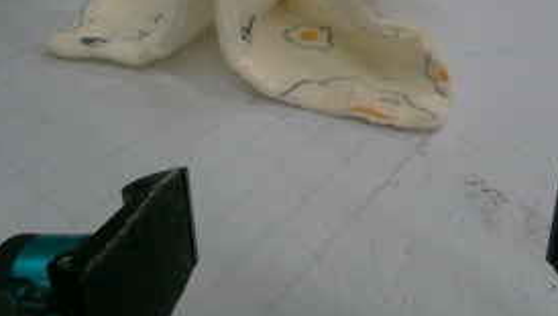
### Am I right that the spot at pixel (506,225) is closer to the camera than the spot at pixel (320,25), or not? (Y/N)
Y

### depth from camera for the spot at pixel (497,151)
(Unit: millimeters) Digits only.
192

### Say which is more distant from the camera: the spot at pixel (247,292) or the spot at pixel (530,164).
spot at pixel (530,164)

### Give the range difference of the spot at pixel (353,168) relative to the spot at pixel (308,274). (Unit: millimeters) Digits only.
33

